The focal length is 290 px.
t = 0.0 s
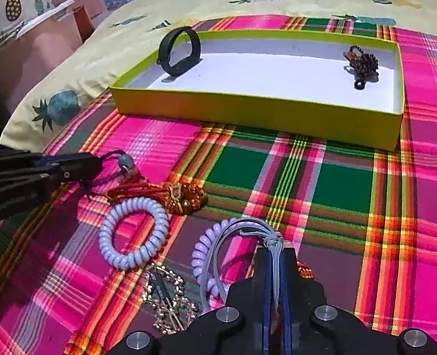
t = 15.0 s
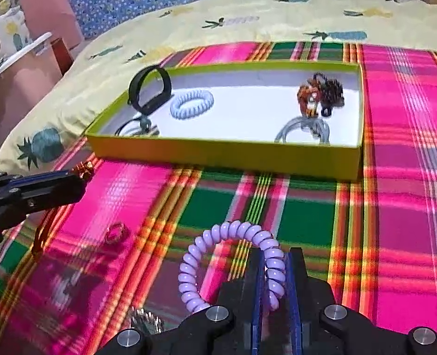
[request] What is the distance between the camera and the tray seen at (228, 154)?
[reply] around 22.9cm
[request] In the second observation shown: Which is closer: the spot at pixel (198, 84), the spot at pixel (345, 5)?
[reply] the spot at pixel (198, 84)
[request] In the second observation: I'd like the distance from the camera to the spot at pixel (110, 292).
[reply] around 18.6cm
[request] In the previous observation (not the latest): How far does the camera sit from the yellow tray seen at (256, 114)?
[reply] around 21.8cm
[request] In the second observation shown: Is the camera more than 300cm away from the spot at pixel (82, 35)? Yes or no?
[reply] no
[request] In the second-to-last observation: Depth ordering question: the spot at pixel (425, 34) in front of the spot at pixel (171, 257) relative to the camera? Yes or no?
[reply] no
